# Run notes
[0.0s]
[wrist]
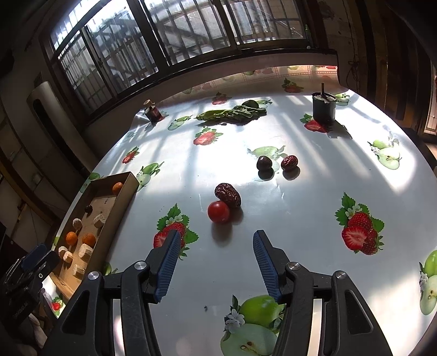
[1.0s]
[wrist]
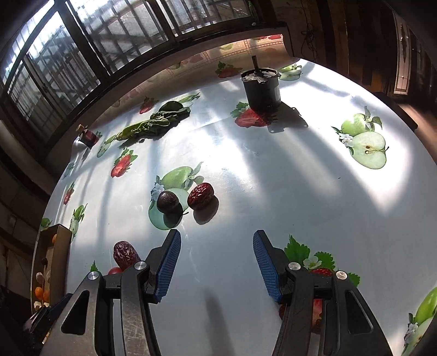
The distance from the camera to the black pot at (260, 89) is 0.214 metres.
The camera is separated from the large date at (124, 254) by 0.154 metres.
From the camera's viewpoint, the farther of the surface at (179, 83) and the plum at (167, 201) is the surface at (179, 83).
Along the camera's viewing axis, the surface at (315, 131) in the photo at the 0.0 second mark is 0.293 metres out.
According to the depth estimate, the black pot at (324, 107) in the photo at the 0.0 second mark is 0.276 metres from the camera.
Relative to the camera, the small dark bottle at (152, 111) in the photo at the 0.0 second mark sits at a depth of 0.612 metres.
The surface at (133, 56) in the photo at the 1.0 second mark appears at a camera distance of 0.848 metres.
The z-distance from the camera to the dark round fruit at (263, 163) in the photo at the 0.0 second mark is 0.255 metres.
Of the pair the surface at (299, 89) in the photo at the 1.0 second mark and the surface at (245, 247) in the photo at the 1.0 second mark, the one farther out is the surface at (299, 89) in the photo at the 1.0 second mark.
